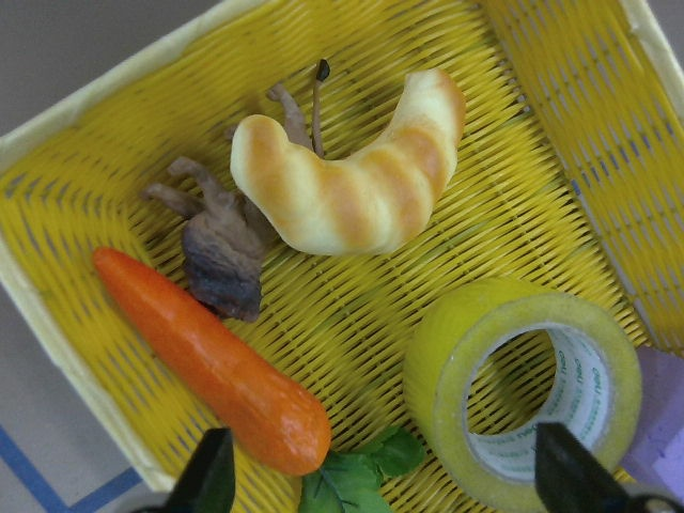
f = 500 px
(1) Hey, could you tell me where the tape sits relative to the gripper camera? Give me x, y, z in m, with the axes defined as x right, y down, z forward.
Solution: (0.111, 0.086, 0.307)
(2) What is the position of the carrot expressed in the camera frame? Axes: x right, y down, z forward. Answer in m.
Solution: (-0.060, 0.051, 0.232)
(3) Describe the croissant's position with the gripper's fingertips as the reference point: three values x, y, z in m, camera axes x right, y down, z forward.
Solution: (-0.013, -0.090, 0.058)
